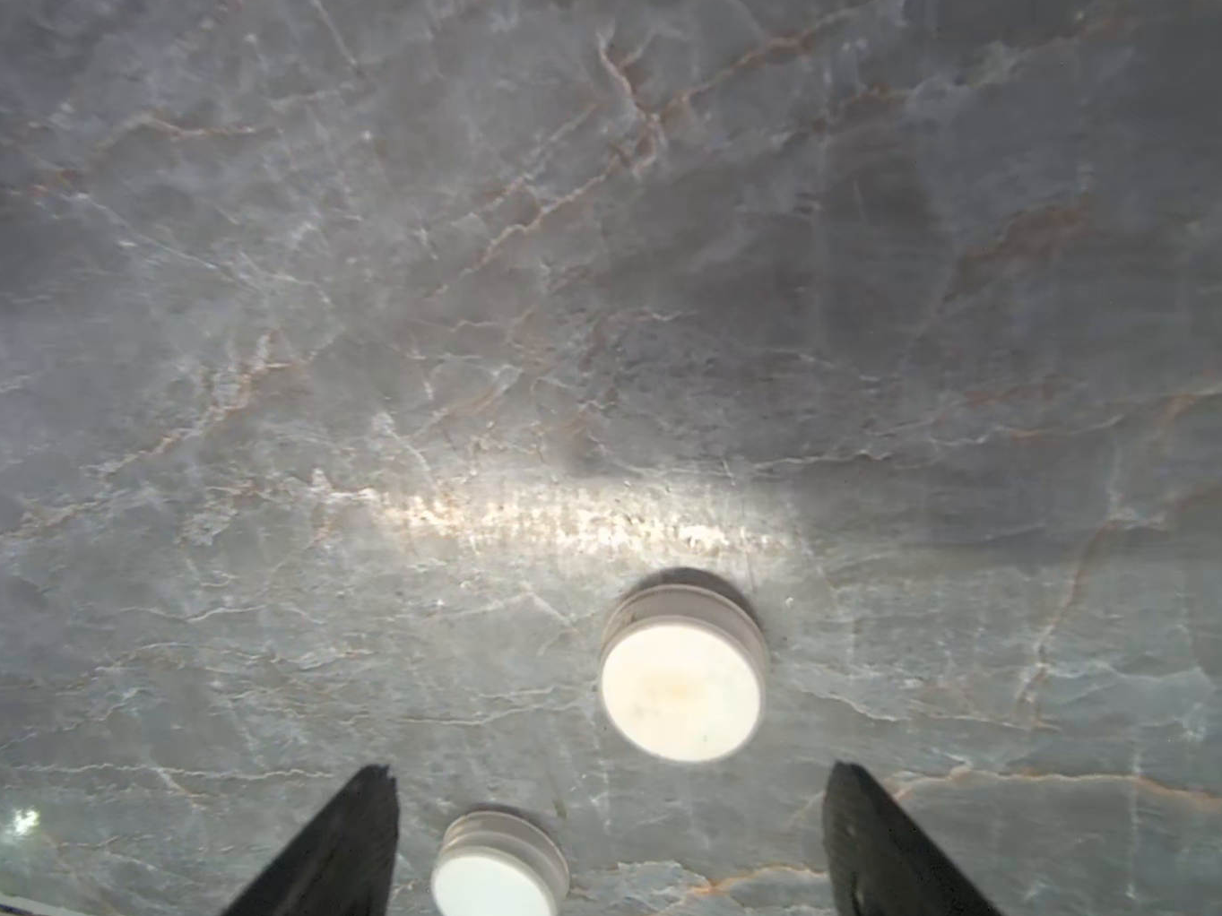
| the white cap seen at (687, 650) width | 3.7 cm |
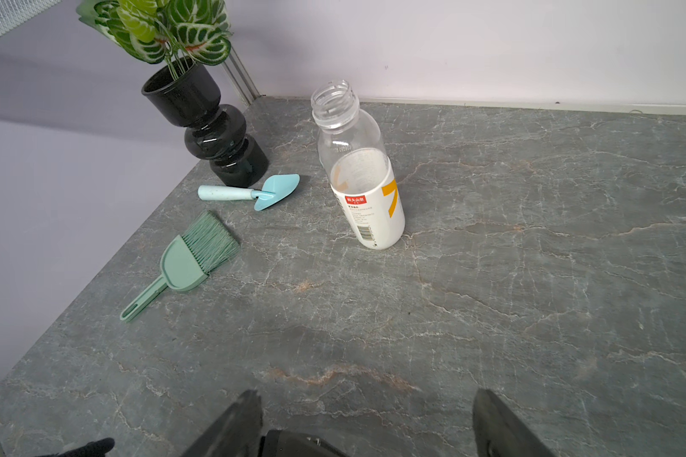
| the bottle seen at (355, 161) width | 5.9 cm |
